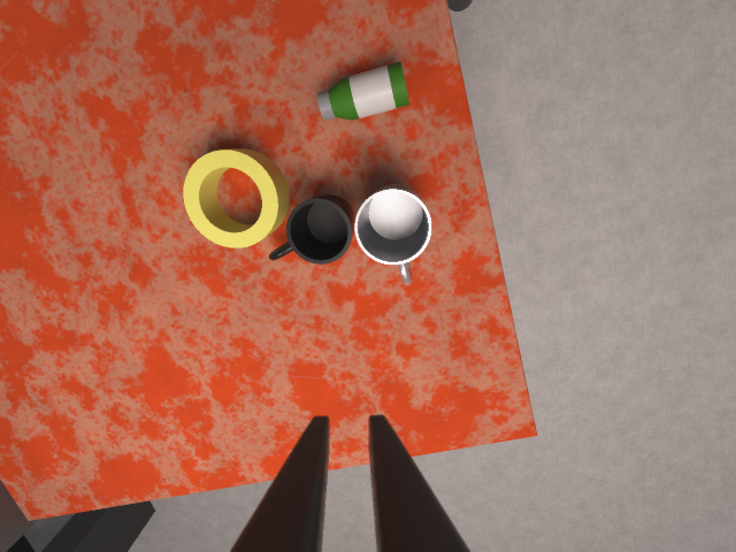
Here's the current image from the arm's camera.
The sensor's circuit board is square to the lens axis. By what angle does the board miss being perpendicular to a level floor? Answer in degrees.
71°

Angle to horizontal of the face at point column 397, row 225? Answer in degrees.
0°

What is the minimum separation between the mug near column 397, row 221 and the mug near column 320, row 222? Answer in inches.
0.3 inches

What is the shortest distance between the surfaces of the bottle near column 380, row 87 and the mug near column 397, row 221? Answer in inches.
3.1 inches

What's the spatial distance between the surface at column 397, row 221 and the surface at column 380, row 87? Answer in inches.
6.1 inches

